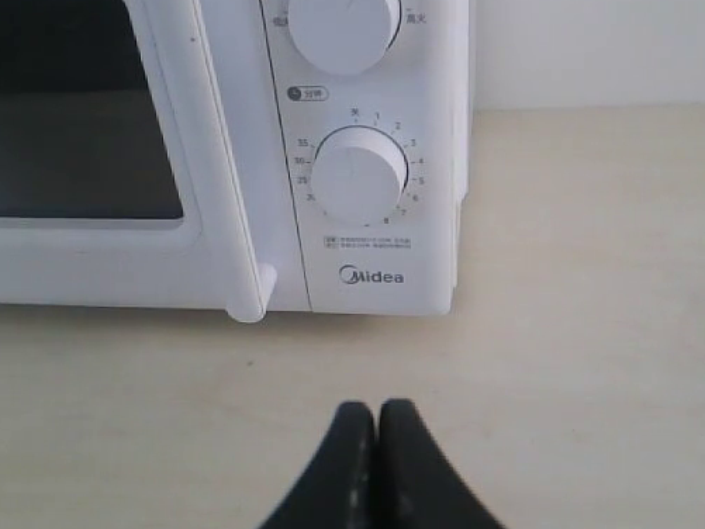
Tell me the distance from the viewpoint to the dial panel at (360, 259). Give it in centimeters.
The dial panel at (360, 259) has a depth from the camera of 36.8cm.
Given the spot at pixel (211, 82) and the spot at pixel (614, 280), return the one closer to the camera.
Weighing the spot at pixel (211, 82) against the spot at pixel (614, 280) for camera distance, the nearer is the spot at pixel (211, 82).
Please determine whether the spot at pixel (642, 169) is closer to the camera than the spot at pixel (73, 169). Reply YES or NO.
NO.
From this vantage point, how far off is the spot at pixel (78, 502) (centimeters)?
From where the picture was taken, the spot at pixel (78, 502) is about 33.1cm away.
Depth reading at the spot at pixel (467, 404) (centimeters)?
The distance between the lens and the spot at pixel (467, 404) is 35.5cm.
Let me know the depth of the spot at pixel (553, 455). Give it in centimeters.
Along the camera's viewing axis, the spot at pixel (553, 455) is 32.3cm out.
